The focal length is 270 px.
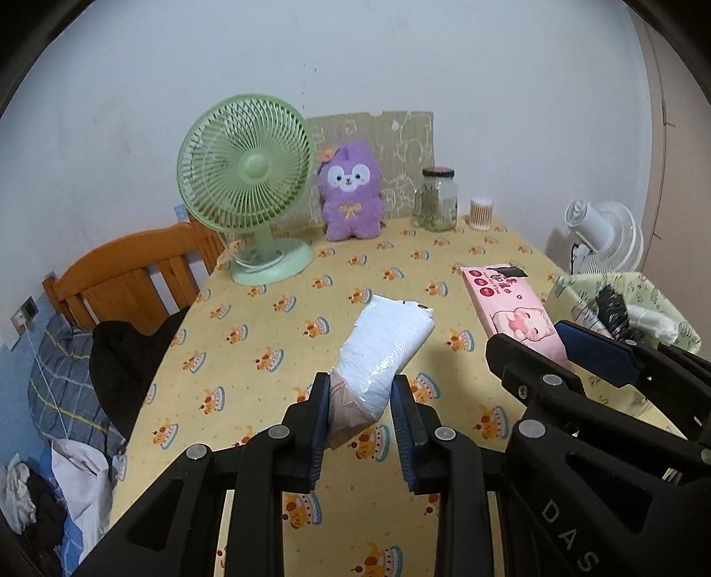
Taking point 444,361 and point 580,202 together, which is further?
point 580,202

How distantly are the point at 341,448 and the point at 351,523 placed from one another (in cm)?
7.2

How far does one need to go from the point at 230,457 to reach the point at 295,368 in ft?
0.796

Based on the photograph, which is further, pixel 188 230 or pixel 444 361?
pixel 188 230

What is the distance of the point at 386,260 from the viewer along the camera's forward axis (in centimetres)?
49.2

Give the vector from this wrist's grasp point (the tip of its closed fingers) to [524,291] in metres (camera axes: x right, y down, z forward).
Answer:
(0.098, -0.046, 0.010)

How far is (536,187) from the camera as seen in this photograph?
631mm

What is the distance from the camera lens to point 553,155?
0.564m

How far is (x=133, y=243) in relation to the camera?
22.49 inches

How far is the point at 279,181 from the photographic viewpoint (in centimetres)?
36.3

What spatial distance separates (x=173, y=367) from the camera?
0.316 meters

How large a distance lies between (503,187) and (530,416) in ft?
2.520

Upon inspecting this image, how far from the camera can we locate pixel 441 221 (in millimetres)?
568

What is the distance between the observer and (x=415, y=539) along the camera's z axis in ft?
0.490

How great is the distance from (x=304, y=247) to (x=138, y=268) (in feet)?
1.828

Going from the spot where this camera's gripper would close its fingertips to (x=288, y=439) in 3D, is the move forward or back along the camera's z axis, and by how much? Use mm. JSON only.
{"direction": "back", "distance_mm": 58}

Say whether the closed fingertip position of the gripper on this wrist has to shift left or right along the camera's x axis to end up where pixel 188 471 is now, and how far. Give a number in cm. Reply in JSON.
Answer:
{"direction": "left", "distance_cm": 4.5}

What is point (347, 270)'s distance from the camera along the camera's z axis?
1.552 feet

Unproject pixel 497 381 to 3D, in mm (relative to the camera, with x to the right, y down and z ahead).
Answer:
(149, 77, 259)

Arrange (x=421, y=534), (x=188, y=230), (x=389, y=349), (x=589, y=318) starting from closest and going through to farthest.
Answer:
1. (x=389, y=349)
2. (x=421, y=534)
3. (x=589, y=318)
4. (x=188, y=230)

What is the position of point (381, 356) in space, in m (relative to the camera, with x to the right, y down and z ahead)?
(0.010, 0.020, 0.117)

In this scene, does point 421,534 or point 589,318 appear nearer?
point 421,534

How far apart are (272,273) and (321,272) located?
0.088 metres

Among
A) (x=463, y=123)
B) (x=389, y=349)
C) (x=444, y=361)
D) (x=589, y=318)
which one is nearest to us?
(x=389, y=349)

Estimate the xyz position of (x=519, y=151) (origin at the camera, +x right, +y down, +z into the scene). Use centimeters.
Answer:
(44.7, -44.2, 56.6)

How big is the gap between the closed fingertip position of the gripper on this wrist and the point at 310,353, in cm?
20.2

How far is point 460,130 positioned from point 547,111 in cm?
32.2
